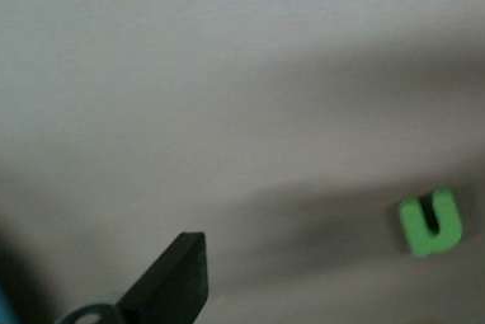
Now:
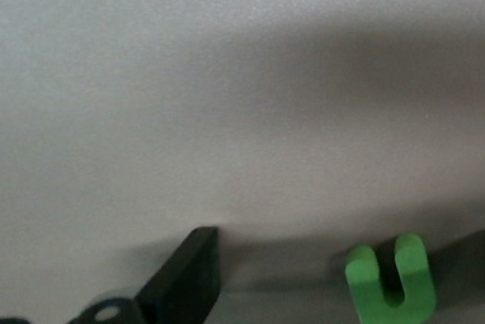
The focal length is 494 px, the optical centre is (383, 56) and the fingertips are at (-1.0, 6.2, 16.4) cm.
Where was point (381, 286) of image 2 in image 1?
[424, 223]
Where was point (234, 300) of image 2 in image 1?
[313, 237]
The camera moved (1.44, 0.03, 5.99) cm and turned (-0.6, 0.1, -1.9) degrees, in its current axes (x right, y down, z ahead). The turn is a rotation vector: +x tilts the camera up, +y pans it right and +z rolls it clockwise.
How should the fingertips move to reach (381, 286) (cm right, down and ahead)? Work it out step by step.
Same point in image 1: (424, 223)
Lens distortion: small
Without the rotation = (424, 223) rotated by (0.6, -0.1, 1.9) degrees = (418, 218)
Shift in y = 218 − 286 = -68 px
Pixels from centre = 218 − 56 = 162 px
Depth = (focal length × move down − pixels from centre × move ahead) / shift = (494 × 0.03 − 162 × 5.99) / (-68) = (14.82 − 970.38) / (-68) = -955.56 / (-68) = 14.1 cm
Right of the camera = (x − centre x) × depth / focal length = (381 − 383) × 14.1 / 494 = -0.1 cm
Down from the camera = (y − centre y) × depth / focal length = (286 − 56) × 14.1 / 494 = 6.6 cm
From the fingertips = (right, down, depth) − fingertips = (-0.1, 6.6, 14.1) − (-1.0, 6.2, 16.4) = (0.9, 0.4, -2.3) cm
Between the fingers? yes
